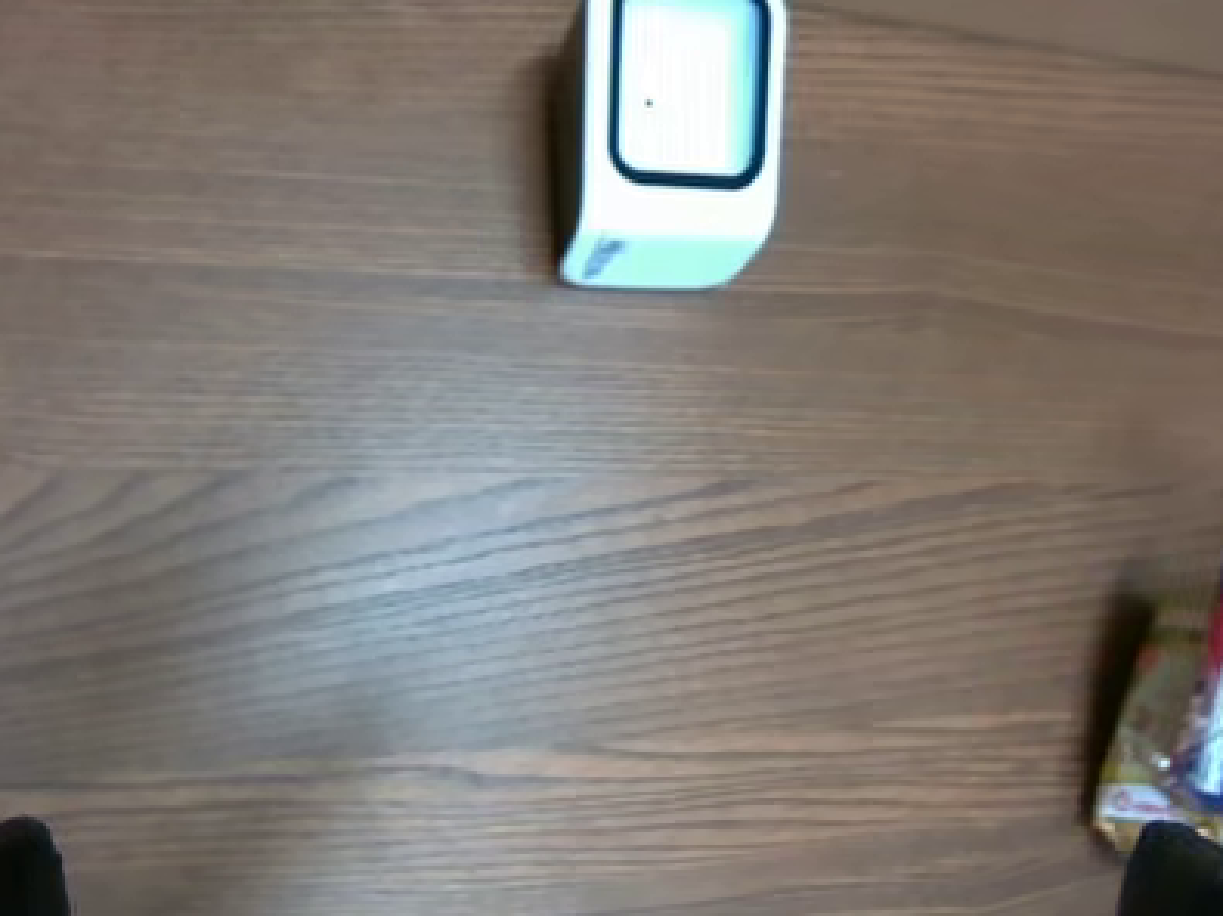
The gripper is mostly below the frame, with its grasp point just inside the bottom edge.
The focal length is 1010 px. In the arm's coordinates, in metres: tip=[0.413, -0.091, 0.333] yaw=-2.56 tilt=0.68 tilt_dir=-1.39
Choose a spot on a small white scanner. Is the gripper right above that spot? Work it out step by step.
Small white scanner: pixel (670, 119)
Going straight down, the gripper lands at: (324, 726)
Gap right in the image ≈ 0.124 m
Gap up in the image ≈ 0.252 m
Image right, in the arm's axes = (cos(yaw), sin(yaw)) = (cos(-2.56), sin(-2.56)) = (-0.836, -0.549)
Image up, in the arm's axes = (-sin(yaw), cos(yaw)) = (0.549, -0.836)
Move = gap right × image right + gap up × image up = 0.124 × (-0.836, -0.549) + 0.252 × (0.549, -0.836) = (0.035, -0.279) m
Goal = tip + move = (0.413, -0.091) + (0.035, -0.279) = (0.448, -0.370) m
Length of the move = √(0.035² + (-0.279)²) = 0.281 m
Lined up (within 0.02 m)? 0.281 ≥ 0.02, so no
